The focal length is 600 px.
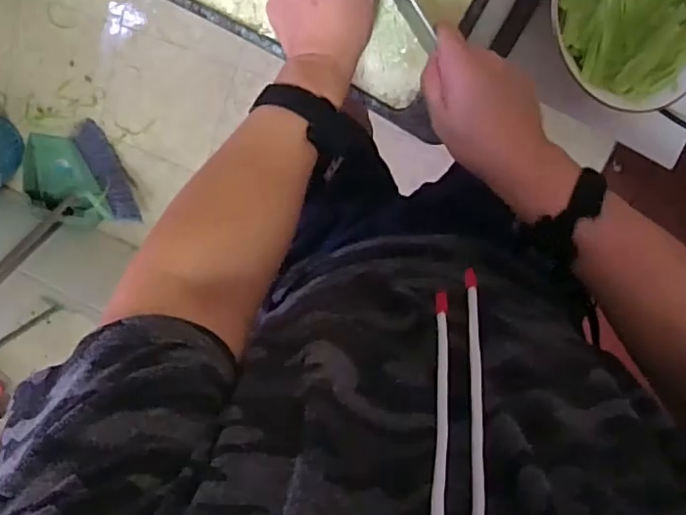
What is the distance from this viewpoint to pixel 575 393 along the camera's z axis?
31.4 centimetres

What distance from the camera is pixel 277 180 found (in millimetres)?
389

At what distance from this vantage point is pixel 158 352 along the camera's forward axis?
0.953 ft

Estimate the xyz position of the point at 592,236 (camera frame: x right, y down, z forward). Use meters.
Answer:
(0.173, -0.009, 0.385)

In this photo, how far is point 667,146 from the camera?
1.756 ft

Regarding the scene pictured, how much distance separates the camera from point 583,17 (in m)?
0.438

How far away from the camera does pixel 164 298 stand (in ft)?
1.078

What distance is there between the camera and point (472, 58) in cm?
41.9

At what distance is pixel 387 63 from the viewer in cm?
52.3

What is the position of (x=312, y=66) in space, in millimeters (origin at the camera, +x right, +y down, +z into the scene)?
(-20, -144, 445)

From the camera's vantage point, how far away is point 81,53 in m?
1.272
